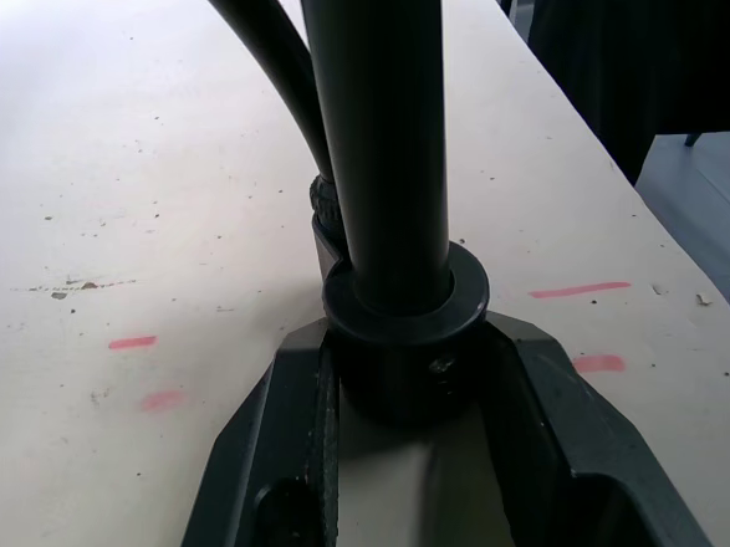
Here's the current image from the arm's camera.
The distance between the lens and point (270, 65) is 73 mm.
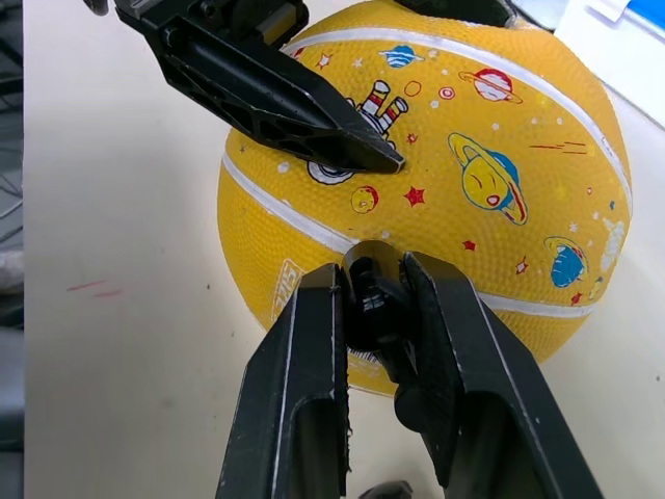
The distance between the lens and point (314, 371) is 62 mm.
